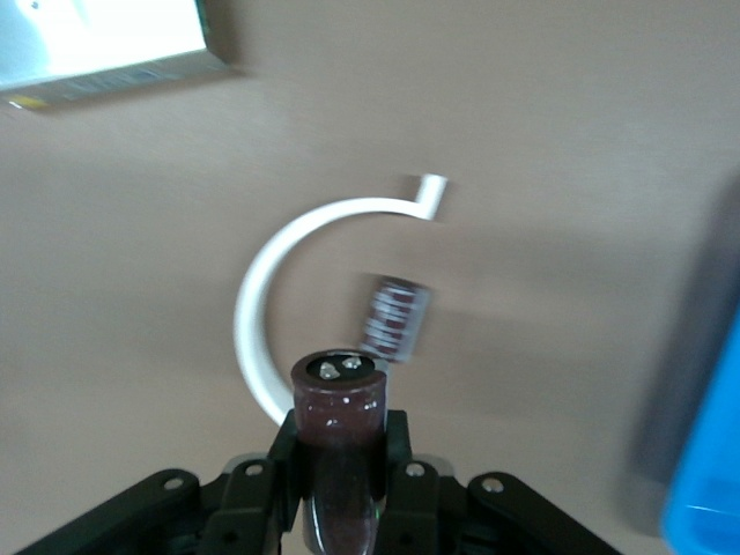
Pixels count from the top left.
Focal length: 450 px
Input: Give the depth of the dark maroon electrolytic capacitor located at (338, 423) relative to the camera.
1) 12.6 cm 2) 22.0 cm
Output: 1
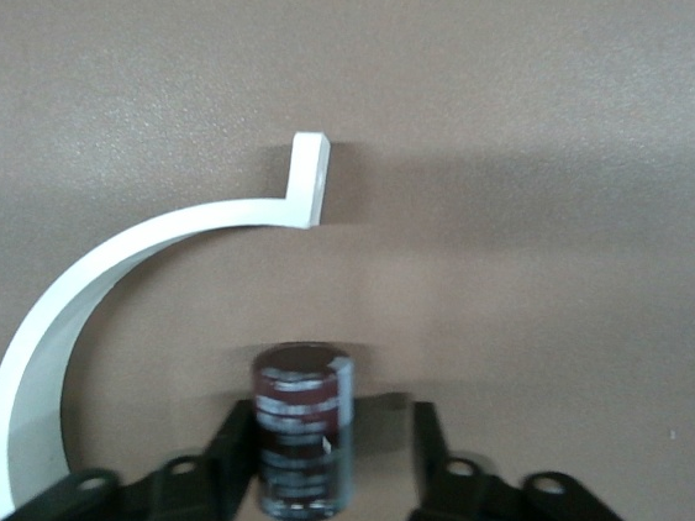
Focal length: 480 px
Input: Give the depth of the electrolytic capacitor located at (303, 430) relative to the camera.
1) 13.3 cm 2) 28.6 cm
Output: 1
